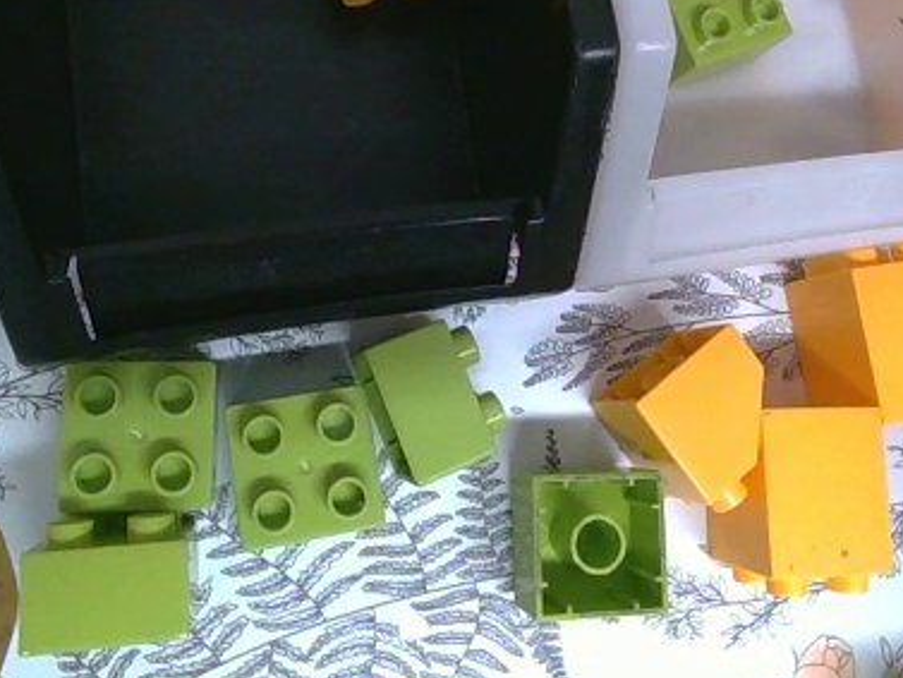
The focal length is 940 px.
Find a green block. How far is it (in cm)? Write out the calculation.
Pixel: (305, 461)
Opposite edges: (232, 480), (378, 452)
Apparent size = sqrt((378 - 232)**2 + (480 - 452)**2) = 149 px
Actual size ~ 3.2 cm
Depth = focal length * actual size / apparent size = 940 * 3.2 / 149 = 20.2 cm
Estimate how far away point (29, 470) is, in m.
0.211
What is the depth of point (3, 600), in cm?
9.3
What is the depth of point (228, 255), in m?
0.188
